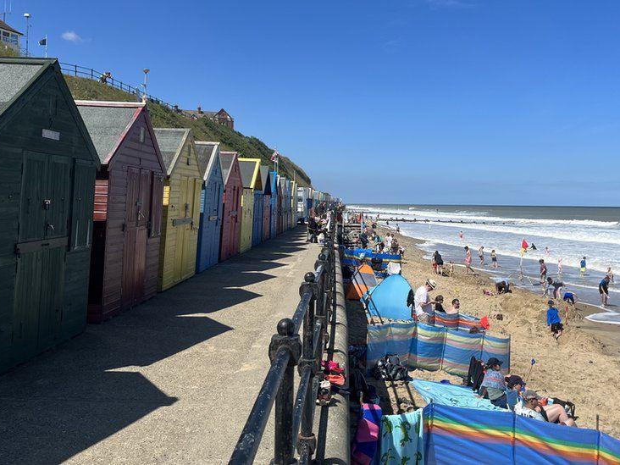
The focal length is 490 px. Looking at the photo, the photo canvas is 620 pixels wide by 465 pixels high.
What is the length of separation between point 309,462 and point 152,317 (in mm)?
7474

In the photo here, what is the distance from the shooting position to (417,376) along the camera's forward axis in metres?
10.8

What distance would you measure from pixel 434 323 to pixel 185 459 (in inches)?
380

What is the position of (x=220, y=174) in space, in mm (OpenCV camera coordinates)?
(-2943, -1943, 16720)

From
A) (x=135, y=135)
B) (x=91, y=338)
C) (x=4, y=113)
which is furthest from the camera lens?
(x=135, y=135)

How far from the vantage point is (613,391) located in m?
11.1

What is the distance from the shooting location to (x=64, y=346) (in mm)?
7786

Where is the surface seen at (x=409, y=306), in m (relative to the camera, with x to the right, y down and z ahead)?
(2.93, 2.16, 14.32)

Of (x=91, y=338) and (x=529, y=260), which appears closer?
(x=91, y=338)

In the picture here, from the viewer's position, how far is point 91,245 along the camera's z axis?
880 cm

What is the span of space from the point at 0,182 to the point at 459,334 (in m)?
9.08

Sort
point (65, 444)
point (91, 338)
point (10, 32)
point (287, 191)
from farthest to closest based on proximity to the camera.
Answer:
point (10, 32) > point (287, 191) > point (91, 338) > point (65, 444)

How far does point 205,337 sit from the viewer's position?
28.2ft

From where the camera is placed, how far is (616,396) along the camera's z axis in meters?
10.8

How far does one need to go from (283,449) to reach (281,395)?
255 mm

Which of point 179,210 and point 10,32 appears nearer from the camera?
point 179,210

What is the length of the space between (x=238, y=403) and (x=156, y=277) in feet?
21.6

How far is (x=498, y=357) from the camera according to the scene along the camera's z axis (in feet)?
35.8

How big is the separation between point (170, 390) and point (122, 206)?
14.9 ft

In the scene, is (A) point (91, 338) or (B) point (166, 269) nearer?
(A) point (91, 338)

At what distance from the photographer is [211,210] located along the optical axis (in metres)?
16.1

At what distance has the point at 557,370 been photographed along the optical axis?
12247mm

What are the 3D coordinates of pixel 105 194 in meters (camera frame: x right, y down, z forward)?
(-3.59, -0.67, 9.03)
